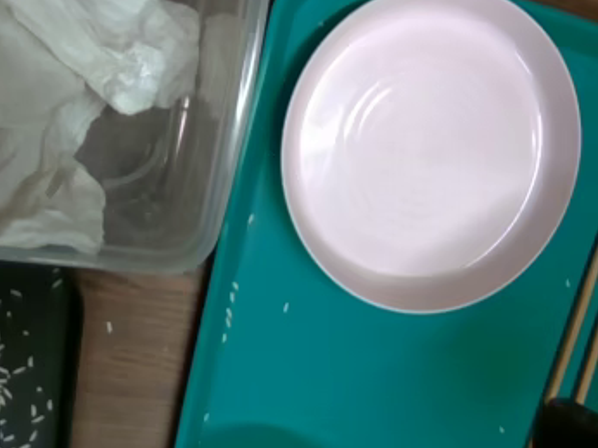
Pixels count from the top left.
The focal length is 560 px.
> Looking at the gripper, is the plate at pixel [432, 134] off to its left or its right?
Right.
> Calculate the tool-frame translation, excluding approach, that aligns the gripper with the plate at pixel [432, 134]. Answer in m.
0.098 m to the right / 0.027 m down.
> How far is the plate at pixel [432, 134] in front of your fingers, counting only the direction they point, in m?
0.251 m.
